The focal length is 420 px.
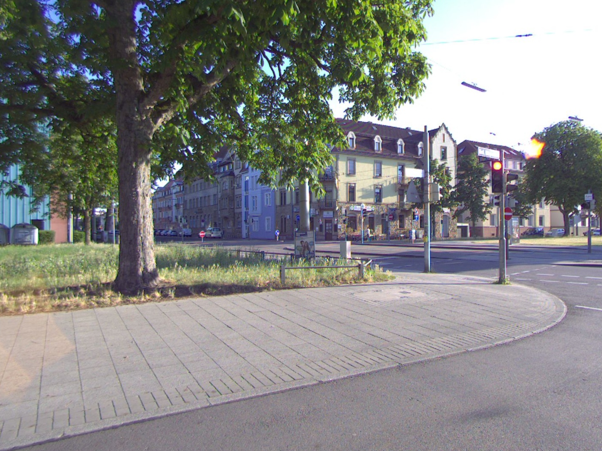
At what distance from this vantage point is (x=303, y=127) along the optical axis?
10492 millimetres

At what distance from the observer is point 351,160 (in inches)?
2236

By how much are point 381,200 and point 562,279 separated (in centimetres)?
4840

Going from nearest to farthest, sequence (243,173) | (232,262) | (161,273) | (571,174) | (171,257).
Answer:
(161,273) < (232,262) < (171,257) < (571,174) < (243,173)

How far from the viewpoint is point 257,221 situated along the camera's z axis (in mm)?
71154

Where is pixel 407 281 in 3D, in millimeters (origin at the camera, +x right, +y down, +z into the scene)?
(2488, 1248, 9618)

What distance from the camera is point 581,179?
53.3 meters

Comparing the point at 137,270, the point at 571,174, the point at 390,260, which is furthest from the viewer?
the point at 571,174

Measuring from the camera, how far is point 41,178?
41.8ft

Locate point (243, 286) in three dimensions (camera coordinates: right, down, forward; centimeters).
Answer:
(-113, 118, 846)

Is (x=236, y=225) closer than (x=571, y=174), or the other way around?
(x=571, y=174)

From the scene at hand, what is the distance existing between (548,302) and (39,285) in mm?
9268

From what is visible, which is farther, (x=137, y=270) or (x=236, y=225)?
(x=236, y=225)

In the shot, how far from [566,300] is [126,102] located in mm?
9052

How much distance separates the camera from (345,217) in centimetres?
5363

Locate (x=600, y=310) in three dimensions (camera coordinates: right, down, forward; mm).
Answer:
(5091, 1391, 6855)

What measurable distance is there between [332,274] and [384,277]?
1.24 metres

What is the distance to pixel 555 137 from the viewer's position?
5890cm

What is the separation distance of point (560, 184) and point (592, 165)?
4291 mm

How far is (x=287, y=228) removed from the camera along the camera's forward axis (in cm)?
6275

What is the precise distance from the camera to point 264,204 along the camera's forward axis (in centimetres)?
6917

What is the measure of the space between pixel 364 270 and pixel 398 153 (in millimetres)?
52055

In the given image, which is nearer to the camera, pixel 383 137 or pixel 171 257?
pixel 171 257
